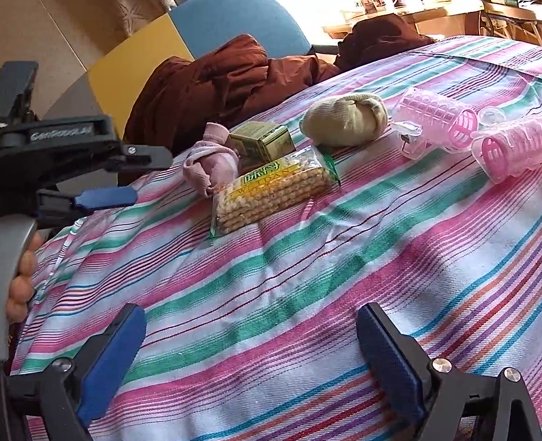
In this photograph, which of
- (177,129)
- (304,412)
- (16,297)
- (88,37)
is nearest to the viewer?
(304,412)

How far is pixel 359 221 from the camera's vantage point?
0.538ft

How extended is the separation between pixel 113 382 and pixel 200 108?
36.5cm

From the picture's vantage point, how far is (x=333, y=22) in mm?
959

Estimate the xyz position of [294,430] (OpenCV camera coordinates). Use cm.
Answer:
(1.1, 8.1, 8.8)

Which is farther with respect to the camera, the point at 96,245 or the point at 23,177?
the point at 96,245

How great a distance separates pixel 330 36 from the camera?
1.04 metres

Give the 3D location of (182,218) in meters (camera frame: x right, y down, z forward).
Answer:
(-0.086, -0.002, 0.267)

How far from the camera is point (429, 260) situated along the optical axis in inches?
4.68

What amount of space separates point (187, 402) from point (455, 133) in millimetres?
228

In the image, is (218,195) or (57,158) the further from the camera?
(218,195)

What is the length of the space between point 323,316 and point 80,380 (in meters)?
0.10

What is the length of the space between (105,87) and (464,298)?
1.10 m

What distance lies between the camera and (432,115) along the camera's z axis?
0.556 ft

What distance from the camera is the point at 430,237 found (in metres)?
0.13

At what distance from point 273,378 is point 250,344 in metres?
0.02

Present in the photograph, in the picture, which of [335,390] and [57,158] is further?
[57,158]

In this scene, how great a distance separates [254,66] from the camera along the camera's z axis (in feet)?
1.25

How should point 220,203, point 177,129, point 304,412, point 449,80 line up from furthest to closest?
point 177,129 > point 449,80 > point 220,203 > point 304,412

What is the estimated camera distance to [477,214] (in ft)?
0.41

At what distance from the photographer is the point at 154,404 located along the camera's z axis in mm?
118

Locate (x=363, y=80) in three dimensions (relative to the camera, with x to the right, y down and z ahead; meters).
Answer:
(0.132, -0.194, 0.345)

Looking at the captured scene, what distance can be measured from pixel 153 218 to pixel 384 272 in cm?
24.4
